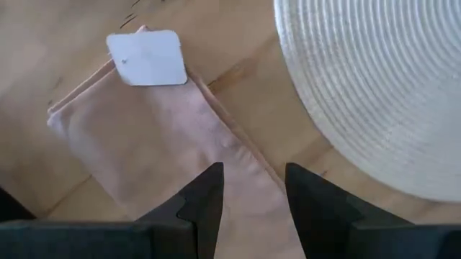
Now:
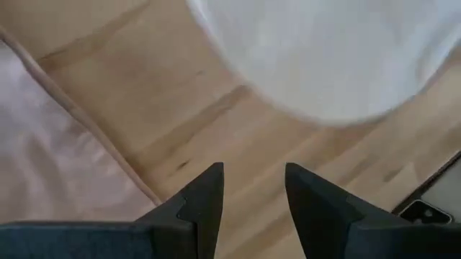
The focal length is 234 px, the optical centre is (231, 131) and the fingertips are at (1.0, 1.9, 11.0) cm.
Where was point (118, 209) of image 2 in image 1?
[267, 216]
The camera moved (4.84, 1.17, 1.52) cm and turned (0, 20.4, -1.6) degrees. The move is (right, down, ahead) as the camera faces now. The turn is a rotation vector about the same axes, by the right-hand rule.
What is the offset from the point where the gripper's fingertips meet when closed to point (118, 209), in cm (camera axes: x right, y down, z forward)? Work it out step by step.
Match in image 1: (267, 216)
Lens distortion: small
With the camera's turn undone = (267, 216) rotated by (0, -20.4, 1.6) degrees = (180, 217)
Parallax in x = 180 - 118 = 62 px
Pixels from centre = 180 - 231 = -51 px
Depth = (focal length * move right - pixels from centre * move ahead) / parallax = (234 * 4.84 - (-51) * 1.52) / 62 = (1132.56 - (-77.52)) / 62 = 1210.08 / 62 = 19.5 cm
Right of the camera = (x - centre x) * depth / focal length = (118 - 231) * 19.5 / 234 = -9.4 cm
Down from the camera = (y - centre y) * depth / focal length = (209 - 131) * 19.5 / 234 = 6.5 cm
From the fingertips = (right, down, depth) - fingertips = (-9.4, 6.5, 19.5) - (1.0, 1.9, 11.0) = (-10.4, 4.6, 8.5) cm
Between the fingers? no
